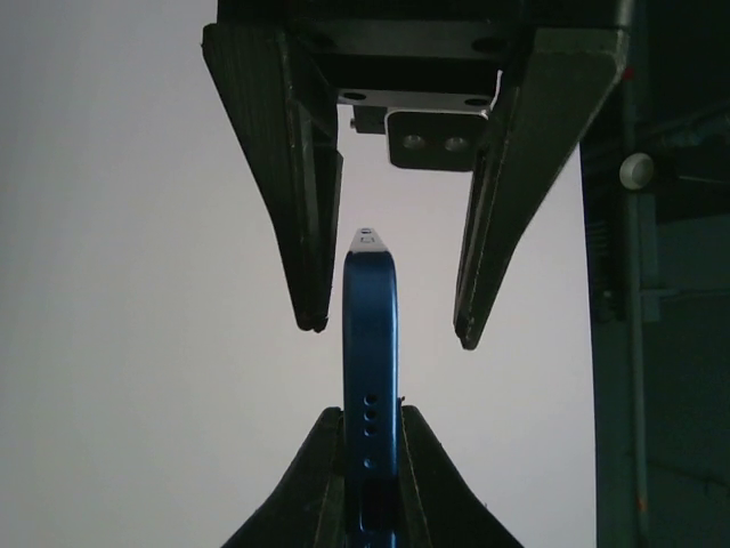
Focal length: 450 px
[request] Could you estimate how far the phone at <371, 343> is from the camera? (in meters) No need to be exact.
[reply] 0.07 m
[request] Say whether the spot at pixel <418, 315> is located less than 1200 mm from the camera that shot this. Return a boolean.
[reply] True
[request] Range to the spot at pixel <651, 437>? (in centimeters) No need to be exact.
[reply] 212 cm
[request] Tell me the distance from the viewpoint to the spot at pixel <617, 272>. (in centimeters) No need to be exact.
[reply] 230 cm
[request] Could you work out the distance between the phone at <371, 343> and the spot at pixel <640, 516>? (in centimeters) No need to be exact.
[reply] 273 cm
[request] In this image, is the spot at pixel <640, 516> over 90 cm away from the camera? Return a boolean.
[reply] True
